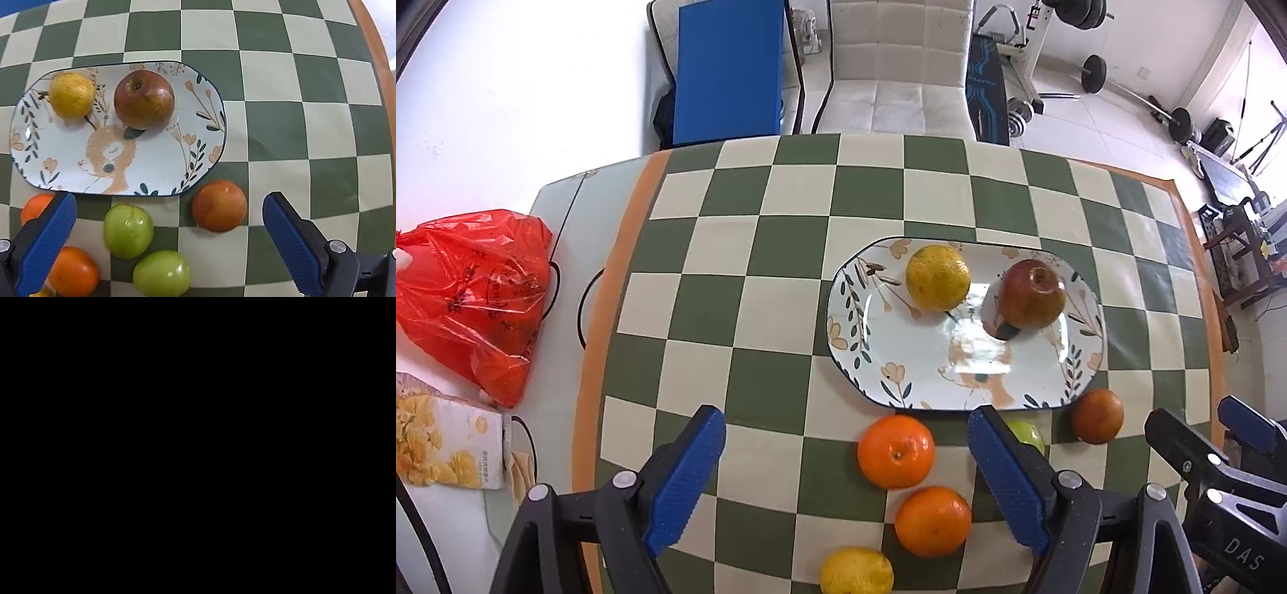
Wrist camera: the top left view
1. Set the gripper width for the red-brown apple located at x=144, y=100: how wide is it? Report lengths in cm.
roughly 6.3 centimeters
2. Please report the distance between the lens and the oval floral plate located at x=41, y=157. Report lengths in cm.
Estimated at 29.4 centimeters.
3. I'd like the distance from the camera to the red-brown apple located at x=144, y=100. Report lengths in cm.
24.2 centimeters from the camera.
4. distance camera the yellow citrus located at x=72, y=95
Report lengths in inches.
Roughly 10.2 inches from the viewpoint.
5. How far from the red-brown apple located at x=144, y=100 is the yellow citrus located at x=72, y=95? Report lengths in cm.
Roughly 8.5 centimeters.
